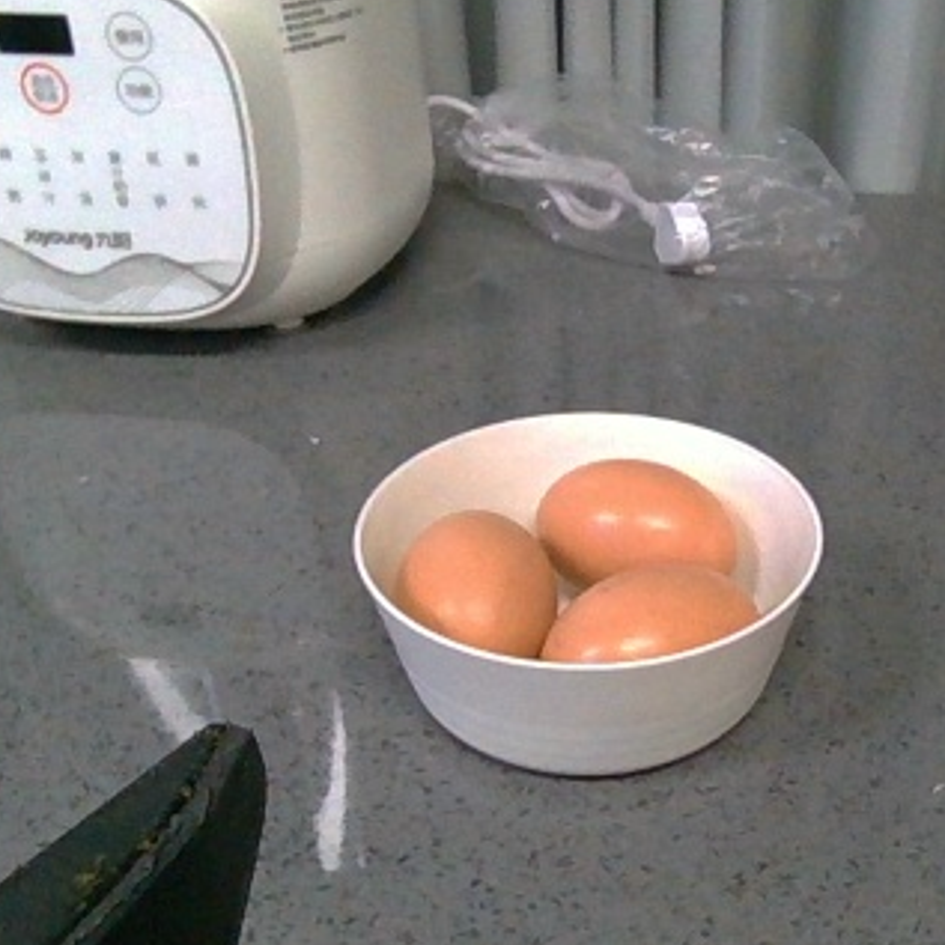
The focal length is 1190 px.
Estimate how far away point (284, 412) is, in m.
0.456
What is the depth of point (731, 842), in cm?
27.4
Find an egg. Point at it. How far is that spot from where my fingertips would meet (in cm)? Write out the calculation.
Where the fingertips would meet: at (718, 758), depth ≈ 10.0 cm
Egg: at (475, 579), depth ≈ 29.2 cm
Forward = object depth - fingertip depth = 29.2 - 10.0 = 19.2 cm
Right of the fingertips ≈ -4.5 cm
Down from the fingertips ≈ -0.1 cm
Distance = sqrt(forward^2 + right^2 + down^2) = sqrt(19.2^2 + (-4.5)^2 + (-0.1)^2) = 19.7 cm
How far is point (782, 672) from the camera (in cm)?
32.7
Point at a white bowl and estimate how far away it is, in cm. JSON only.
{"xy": [618, 716], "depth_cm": 26.8}
